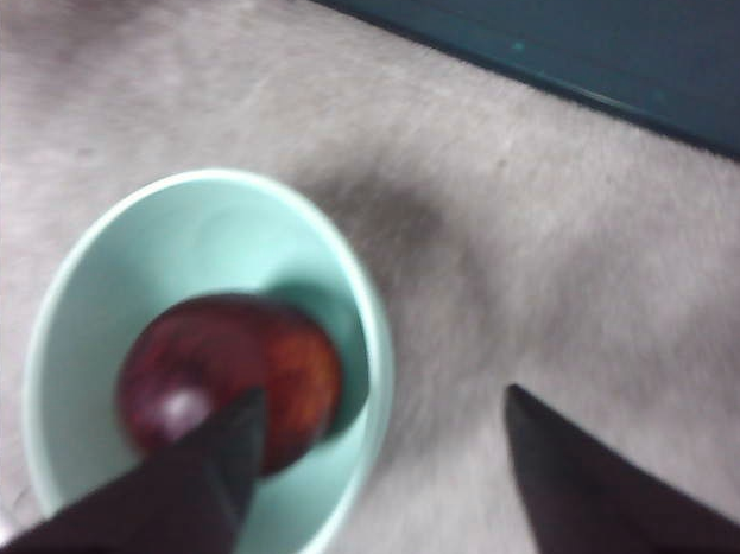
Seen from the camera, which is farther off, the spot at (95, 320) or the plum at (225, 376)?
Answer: I think the spot at (95, 320).
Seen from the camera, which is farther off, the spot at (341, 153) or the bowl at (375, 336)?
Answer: I think the spot at (341, 153).
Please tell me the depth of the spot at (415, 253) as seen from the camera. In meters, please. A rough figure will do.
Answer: Depth: 0.19 meters.
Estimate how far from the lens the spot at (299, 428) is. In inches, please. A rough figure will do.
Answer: It's about 6 inches away.
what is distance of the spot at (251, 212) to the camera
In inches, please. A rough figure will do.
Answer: The camera is 7 inches from the spot at (251, 212).
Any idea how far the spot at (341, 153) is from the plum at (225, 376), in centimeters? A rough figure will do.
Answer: Straight line: 10 centimeters.
